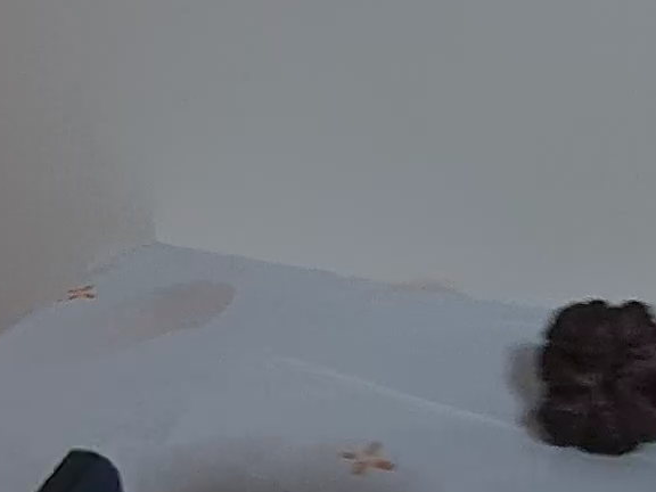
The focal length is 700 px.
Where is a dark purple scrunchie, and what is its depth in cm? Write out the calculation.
Position in the image: (607, 376)
Edges: (605, 453), (610, 304)
Span in the image = sqrt((610 - 605)**2 + (453 - 304)**2) = 149 px
True span ~ 5.6 cm
Depth = focal length * true span / span in the image = 700 * 5.6 / 149 = 26.3 cm
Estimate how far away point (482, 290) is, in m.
0.359
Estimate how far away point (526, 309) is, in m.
0.350
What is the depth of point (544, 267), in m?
0.341
